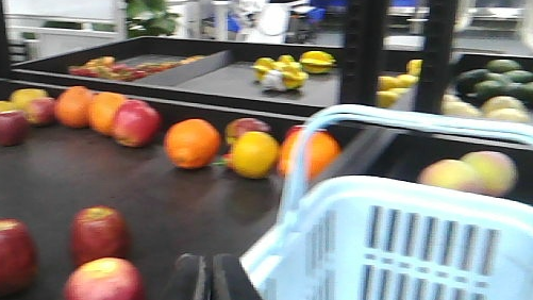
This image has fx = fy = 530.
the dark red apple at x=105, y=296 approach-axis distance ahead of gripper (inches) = 13
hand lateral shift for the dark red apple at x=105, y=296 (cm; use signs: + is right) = -9
